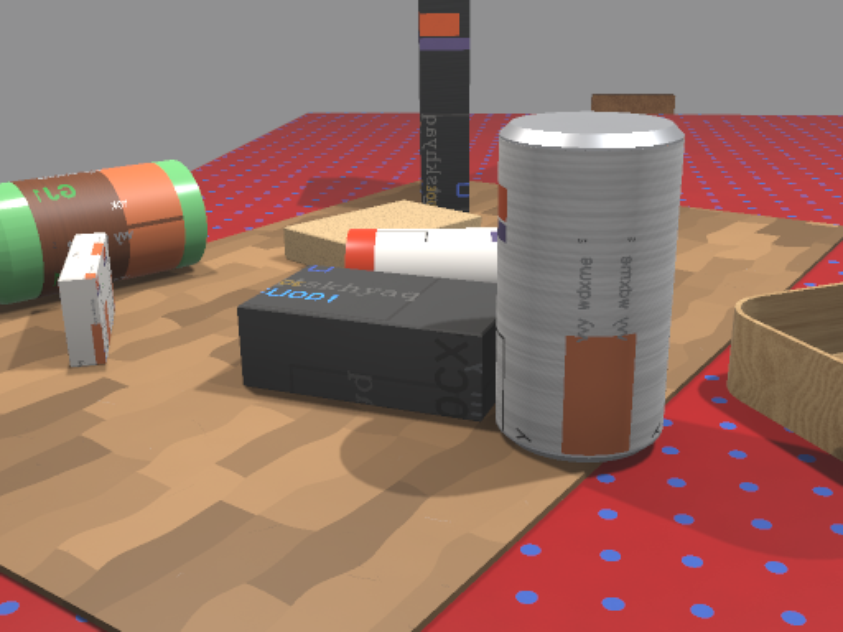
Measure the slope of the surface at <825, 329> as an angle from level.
90°
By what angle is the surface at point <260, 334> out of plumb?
0°
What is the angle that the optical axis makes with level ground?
19°
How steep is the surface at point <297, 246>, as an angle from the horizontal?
90°
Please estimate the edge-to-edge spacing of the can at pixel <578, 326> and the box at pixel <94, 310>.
0.193 m
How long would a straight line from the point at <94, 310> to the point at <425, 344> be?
0.166 m
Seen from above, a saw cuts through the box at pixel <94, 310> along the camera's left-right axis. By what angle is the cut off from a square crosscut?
14°
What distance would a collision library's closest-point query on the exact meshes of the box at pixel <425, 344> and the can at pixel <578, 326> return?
0.005 m
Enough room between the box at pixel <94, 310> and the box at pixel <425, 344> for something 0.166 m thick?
No
